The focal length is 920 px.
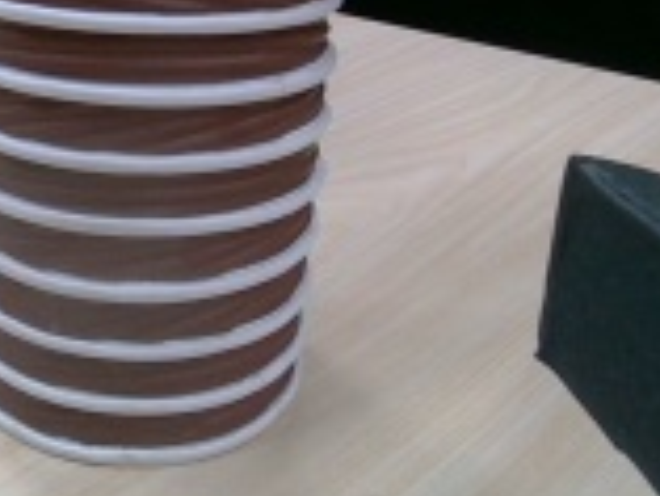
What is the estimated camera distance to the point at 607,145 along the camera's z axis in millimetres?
447

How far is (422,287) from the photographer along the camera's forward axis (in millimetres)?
297

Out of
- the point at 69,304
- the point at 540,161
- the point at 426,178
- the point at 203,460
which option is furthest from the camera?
the point at 540,161

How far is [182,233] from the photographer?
7.11 inches

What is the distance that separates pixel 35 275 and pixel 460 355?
12.6 centimetres

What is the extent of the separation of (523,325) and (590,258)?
185 mm

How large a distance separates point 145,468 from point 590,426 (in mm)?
109

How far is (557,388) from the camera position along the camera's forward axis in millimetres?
257

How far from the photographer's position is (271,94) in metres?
0.18

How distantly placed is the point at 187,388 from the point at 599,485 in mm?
94

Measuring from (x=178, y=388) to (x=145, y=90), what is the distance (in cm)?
6.8

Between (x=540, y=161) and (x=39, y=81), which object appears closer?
(x=39, y=81)

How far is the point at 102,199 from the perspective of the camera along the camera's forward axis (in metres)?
0.17

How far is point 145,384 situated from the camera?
19.6cm

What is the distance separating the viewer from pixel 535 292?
1.002ft

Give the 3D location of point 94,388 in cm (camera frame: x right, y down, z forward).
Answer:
(-5.1, 3.1, 19.6)

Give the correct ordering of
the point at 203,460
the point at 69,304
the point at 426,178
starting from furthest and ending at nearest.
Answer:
the point at 426,178 > the point at 203,460 > the point at 69,304

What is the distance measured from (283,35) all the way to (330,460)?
98 mm

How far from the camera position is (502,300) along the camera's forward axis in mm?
296

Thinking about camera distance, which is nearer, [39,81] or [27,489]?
[39,81]

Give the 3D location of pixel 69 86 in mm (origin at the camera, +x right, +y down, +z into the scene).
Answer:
(-48, -30, 164)

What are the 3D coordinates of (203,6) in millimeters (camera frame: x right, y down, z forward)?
(-23, -44, 163)

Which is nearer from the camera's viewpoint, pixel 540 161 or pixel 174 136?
pixel 174 136
